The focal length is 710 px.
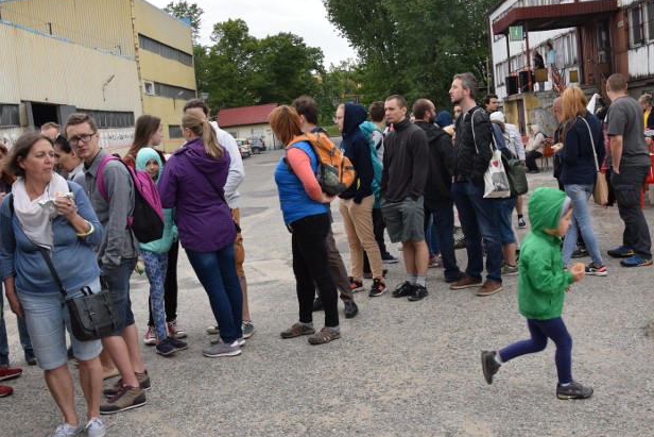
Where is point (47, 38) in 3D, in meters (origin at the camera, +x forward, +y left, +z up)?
(32.56, 12.99, 8.33)

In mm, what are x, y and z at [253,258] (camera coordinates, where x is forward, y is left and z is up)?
(10232, 1066, -581)

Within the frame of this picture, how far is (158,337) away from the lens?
5870 mm

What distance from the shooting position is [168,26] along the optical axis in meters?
54.0

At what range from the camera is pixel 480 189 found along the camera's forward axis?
7.09 meters

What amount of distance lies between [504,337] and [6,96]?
28.8 metres

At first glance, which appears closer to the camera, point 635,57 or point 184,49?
point 635,57

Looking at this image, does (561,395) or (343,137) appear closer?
(561,395)

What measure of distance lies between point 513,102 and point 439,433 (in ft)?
98.7

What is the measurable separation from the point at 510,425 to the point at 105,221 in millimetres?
2921

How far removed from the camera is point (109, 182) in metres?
4.72

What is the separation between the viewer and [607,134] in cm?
753

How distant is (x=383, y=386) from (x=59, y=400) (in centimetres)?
204

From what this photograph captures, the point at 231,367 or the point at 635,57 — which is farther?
the point at 635,57

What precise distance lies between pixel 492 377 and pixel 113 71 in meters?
40.6

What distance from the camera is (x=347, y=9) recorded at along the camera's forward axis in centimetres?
5291

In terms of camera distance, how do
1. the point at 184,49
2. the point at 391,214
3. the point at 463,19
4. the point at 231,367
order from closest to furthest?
the point at 231,367
the point at 391,214
the point at 463,19
the point at 184,49

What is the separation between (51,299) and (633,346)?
394cm

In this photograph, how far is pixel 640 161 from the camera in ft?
25.0

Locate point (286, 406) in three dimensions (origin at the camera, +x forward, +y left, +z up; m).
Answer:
(4.55, 0.26, -1.20)

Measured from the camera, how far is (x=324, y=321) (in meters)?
6.38

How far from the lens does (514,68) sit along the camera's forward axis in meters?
42.7

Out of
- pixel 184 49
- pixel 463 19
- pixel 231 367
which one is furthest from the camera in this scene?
pixel 184 49
